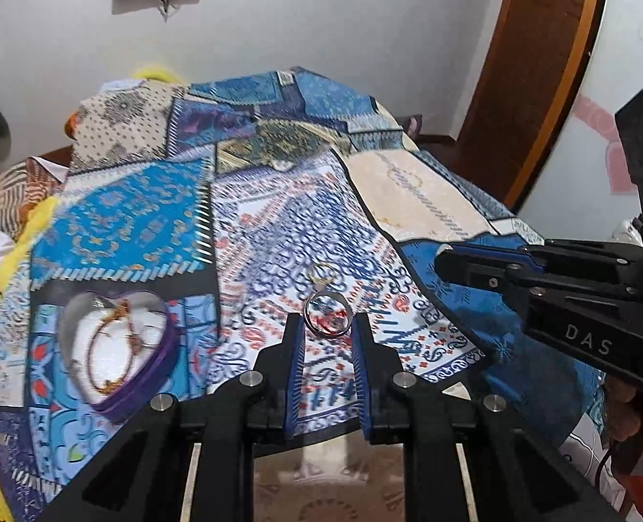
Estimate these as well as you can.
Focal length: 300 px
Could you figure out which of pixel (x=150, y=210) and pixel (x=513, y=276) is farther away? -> pixel (x=150, y=210)
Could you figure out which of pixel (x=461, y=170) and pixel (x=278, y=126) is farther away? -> pixel (x=461, y=170)
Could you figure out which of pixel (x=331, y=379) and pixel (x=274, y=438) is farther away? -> pixel (x=331, y=379)
